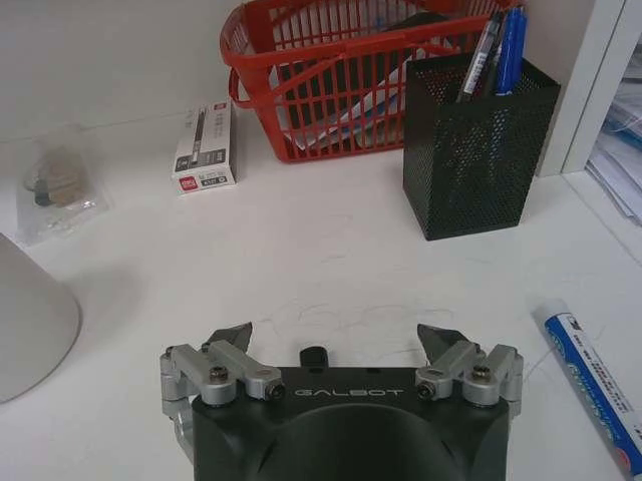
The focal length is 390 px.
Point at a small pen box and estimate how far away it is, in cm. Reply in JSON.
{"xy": [206, 145], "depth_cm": 40.5}
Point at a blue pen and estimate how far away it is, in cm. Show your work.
Position in the image: (592, 386)
Edges: (580, 399), (614, 379)
Size in the image = √((614 - 580)² + (399 - 379)²) = 39 px
Real size ≈ 2.1 cm
Depth = focal length × real size / size in the image = 390 × 2.1 / 39 = 21.0 cm
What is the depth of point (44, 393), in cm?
25.2
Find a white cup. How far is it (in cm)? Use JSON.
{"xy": [30, 312], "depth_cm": 24.5}
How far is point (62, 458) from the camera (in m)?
0.221
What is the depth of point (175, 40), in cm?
45.8
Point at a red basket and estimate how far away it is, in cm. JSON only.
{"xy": [331, 79], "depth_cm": 32.5}
